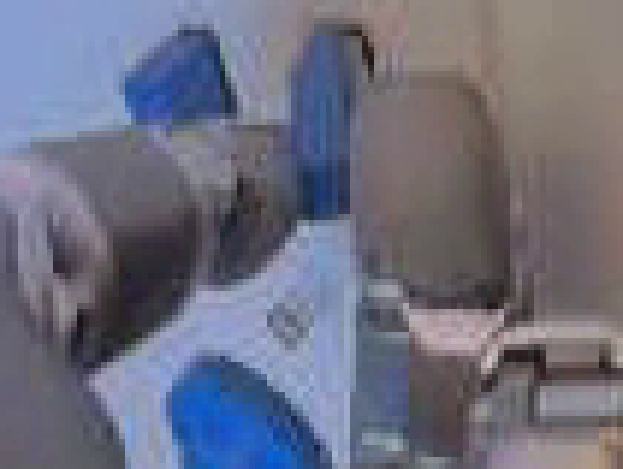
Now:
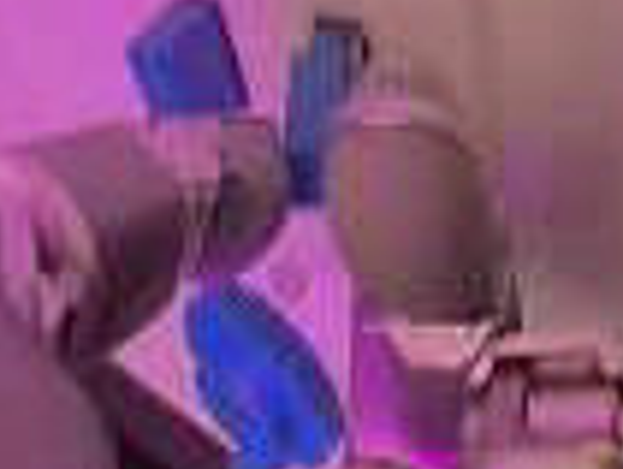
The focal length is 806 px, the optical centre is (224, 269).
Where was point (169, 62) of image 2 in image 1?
[165, 93]
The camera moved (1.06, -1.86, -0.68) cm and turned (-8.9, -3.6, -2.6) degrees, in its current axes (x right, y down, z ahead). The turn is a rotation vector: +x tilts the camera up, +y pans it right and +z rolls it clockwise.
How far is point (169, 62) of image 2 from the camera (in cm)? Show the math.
Match in image 1: (165, 93)
Lens distortion: too large to triangulate
Depth by eye ≈ 15.1 cm
